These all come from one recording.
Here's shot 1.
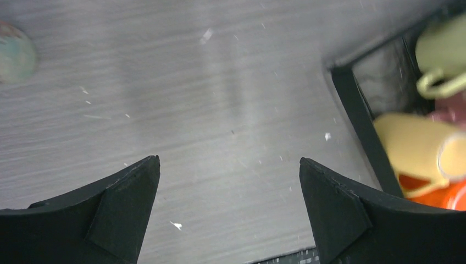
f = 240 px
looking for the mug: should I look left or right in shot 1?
right
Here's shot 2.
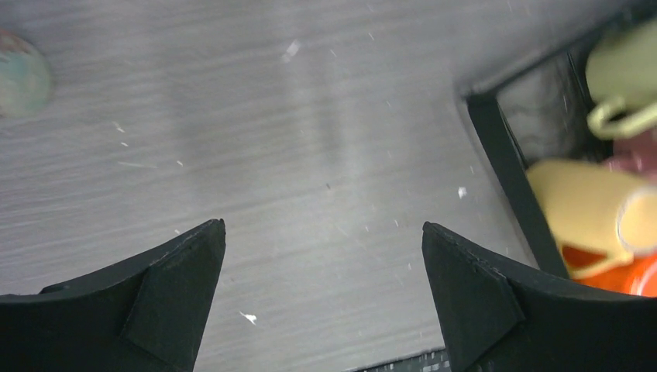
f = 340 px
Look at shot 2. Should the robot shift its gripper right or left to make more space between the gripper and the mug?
left
